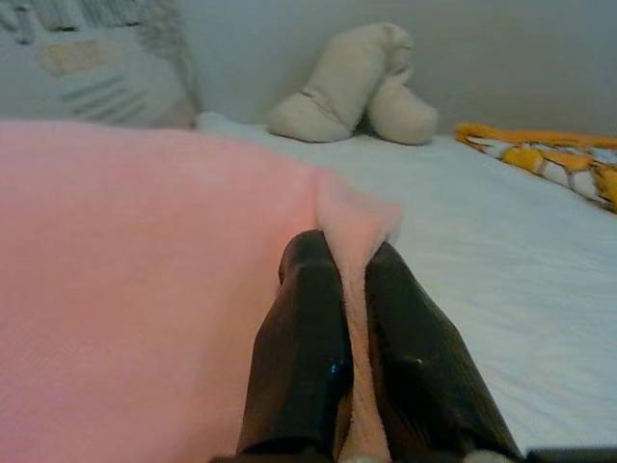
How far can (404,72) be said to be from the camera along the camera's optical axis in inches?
41.33

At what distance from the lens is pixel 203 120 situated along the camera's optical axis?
1178 millimetres

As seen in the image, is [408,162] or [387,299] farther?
[408,162]

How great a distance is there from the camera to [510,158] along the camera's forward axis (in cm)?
98.0

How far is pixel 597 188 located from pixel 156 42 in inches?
39.63

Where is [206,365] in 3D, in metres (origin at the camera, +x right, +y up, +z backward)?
(-0.021, -0.029, -0.083)

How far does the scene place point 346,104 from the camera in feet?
3.40

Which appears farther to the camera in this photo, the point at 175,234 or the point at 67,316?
the point at 175,234

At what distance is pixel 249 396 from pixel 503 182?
91.7cm

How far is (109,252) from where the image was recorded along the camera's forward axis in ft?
0.35

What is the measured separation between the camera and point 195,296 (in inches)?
3.86

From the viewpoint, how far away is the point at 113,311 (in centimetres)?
9.2

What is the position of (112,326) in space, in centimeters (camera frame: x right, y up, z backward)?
(-4.4, -2.2, -8.9)

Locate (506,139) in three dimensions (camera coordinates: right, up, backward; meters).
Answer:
(0.552, 0.247, -1.077)

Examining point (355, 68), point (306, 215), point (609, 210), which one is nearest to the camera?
point (306, 215)

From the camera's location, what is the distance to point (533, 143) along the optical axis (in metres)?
1.09

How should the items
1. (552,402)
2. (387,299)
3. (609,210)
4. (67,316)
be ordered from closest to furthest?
1. (387,299)
2. (67,316)
3. (552,402)
4. (609,210)

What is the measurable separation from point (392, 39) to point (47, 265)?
1067 millimetres

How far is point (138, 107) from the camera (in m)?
0.77

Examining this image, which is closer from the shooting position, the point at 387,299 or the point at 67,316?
the point at 387,299

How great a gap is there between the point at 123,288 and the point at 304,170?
0.07 meters

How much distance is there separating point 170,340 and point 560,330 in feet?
1.59
